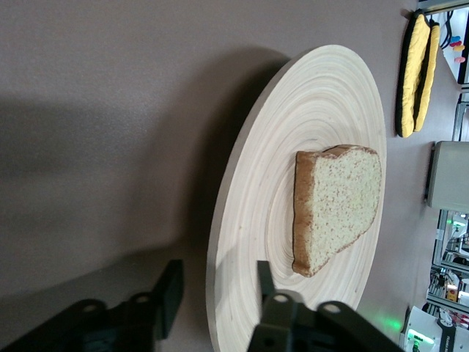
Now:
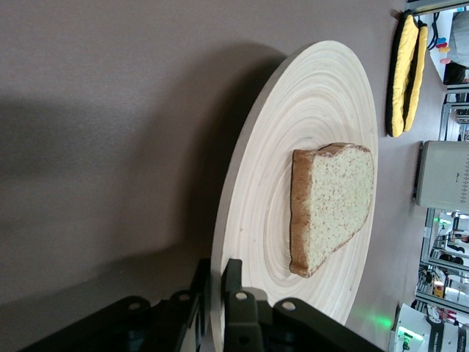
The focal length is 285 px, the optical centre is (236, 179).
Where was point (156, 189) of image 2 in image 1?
[166, 186]
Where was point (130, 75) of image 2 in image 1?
[142, 78]
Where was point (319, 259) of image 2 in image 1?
[322, 260]
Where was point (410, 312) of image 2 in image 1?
[420, 315]
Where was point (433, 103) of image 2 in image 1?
[446, 103]
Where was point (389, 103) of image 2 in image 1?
[399, 103]
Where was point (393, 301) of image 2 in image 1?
[403, 303]
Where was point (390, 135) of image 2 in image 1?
[400, 135]
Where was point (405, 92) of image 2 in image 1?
[416, 92]
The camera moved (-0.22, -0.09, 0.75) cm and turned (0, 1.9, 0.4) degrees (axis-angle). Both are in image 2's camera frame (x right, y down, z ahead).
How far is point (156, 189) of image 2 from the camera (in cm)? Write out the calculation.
Same point in image 1: (166, 186)
Lens distortion: small
With the camera's turn undone = (166, 186) rotated by (0, -1.9, -0.4) degrees = (156, 187)
Parallax in y = 187 − 189 = -2 px, too small to triangulate
Estimated depth ≈ 16.1 cm
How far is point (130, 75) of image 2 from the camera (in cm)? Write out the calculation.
Same point in image 1: (142, 78)
Lens distortion: small
With the camera's turn undone = (142, 78) rotated by (0, -1.9, -0.4) degrees = (131, 78)
Parallax in y = 78 − 75 = 3 px, too small to triangulate
Estimated depth ≈ 14.0 cm
